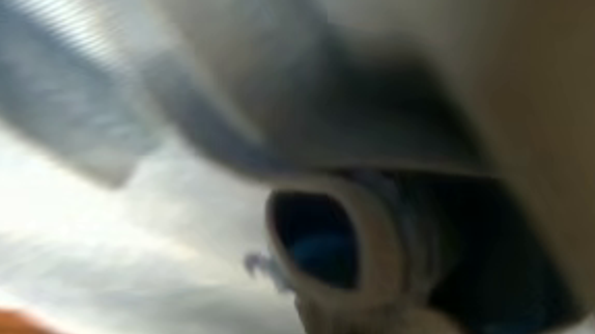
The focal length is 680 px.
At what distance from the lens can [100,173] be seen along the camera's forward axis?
0.119 meters

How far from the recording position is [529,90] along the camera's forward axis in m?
0.087

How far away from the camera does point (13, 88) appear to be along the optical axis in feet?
0.348

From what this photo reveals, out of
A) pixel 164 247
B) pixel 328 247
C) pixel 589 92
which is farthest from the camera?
pixel 164 247

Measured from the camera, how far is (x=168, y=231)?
127 millimetres

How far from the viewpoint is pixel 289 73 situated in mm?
95

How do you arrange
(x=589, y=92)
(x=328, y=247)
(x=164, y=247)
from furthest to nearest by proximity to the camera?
(x=164, y=247) → (x=328, y=247) → (x=589, y=92)

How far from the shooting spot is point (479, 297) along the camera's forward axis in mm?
105

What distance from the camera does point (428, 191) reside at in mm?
99

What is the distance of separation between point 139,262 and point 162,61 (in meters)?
0.050

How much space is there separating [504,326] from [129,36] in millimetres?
73

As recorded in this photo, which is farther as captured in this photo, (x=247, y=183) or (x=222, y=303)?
(x=222, y=303)

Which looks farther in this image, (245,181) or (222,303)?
(222,303)

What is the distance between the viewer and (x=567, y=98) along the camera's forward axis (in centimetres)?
8.6

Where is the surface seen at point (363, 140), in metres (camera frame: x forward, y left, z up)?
(0.097, -0.010, 0.004)

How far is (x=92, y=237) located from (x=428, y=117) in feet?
0.249

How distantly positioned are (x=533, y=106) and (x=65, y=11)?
0.224 ft

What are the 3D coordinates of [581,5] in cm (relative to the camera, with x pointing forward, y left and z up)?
(7.9, -3.4, 1.9)

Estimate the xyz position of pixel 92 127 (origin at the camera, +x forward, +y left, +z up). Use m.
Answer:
(0.111, 0.033, 0.007)

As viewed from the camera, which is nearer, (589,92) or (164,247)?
(589,92)

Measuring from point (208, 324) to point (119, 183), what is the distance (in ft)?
0.124

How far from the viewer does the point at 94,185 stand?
0.407ft

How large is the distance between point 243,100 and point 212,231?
0.105 ft
